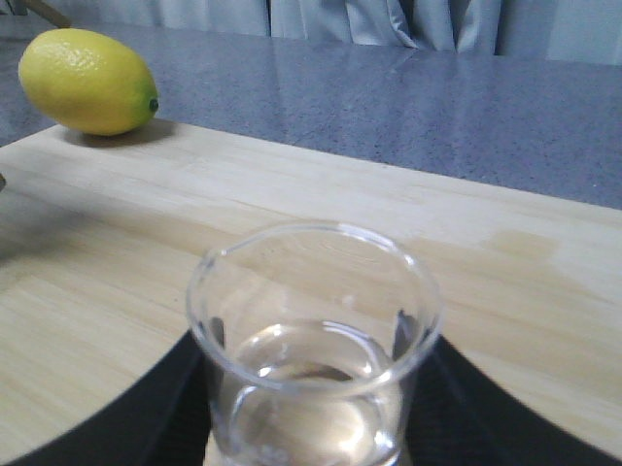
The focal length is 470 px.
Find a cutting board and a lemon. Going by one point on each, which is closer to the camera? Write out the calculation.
Cutting board: pixel (109, 220), depth ≈ 23.2 cm
Lemon: pixel (81, 77), depth ≈ 28.0 cm
Compare the depths: 23.2 < 28.0
Answer: cutting board
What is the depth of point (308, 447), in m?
0.099
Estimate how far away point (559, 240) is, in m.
0.205
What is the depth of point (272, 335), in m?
0.118
